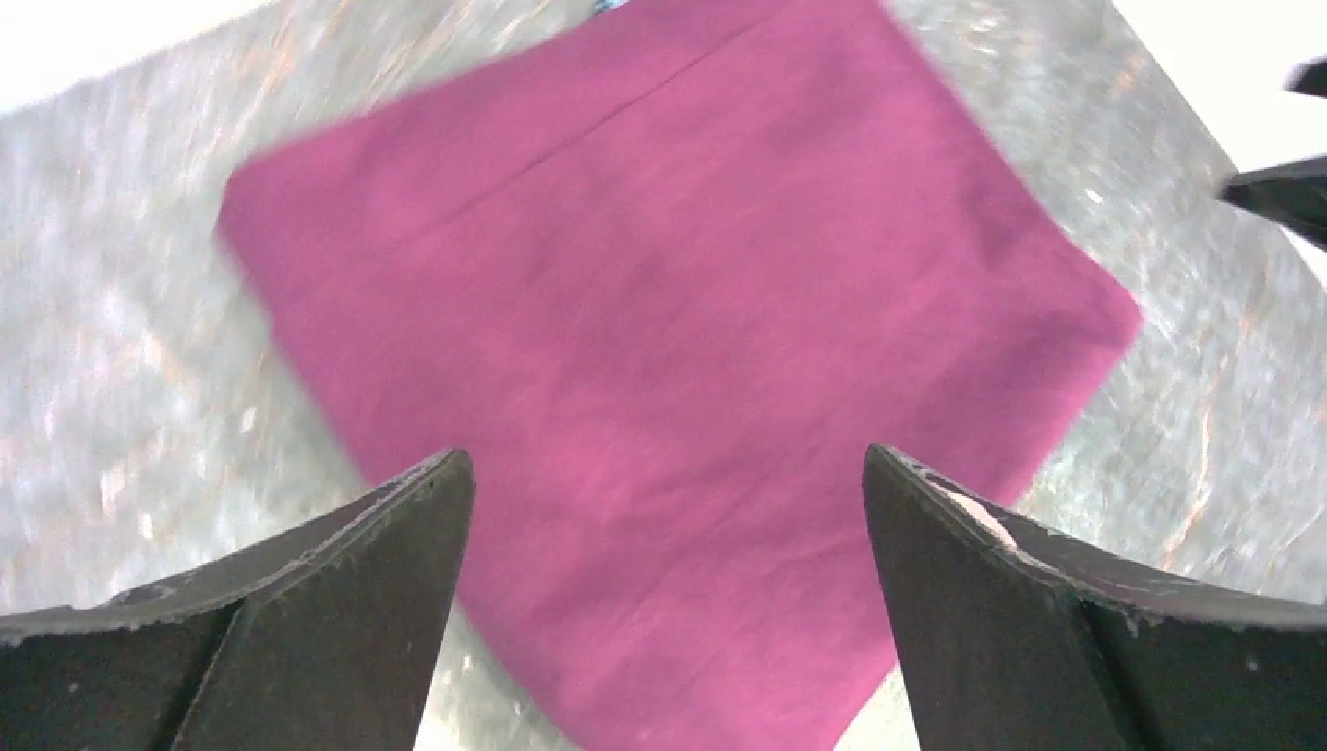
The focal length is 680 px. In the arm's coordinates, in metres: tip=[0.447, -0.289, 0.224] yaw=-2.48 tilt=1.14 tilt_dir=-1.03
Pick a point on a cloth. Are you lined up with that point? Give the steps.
Cloth: at (675, 262)
Where the gripper would land if lowered vertically: (586, 500)
Gap right in the picture ≈ 0.039 m
Gap up in the picture ≈ 0.110 m
Picture right, in the arm's axes = (cos(yaw), sin(yaw)) = (cos(-2.48), sin(-2.48)) = (-0.789, -0.614)
Picture up, in the arm's axes = (-sin(yaw), cos(yaw)) = (0.614, -0.789)
Move = gap right * picture right + gap up * picture up = 0.039 * (-0.789, -0.614) + 0.110 * (0.614, -0.789) = (0.037, -0.111) m
New position = tip + move = (0.447, -0.289) + (0.037, -0.111) = (0.484, -0.400) m
Distance to move = sqrt(0.037^2 + (-0.111)^2) = 0.117 m
Lined up (within 0.02 m)? 0.117 >= 0.02, so no
